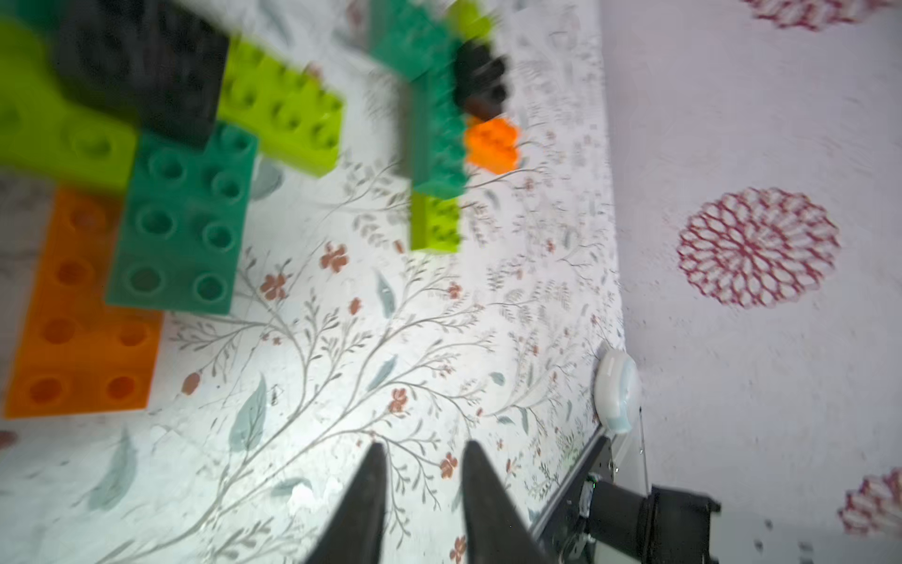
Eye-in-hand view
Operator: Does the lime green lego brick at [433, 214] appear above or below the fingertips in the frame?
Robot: above
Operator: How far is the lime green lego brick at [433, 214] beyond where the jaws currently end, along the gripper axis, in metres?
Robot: 0.142
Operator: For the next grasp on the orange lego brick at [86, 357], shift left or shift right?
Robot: left
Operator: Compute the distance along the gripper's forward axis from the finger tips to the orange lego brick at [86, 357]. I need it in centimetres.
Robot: 1.0
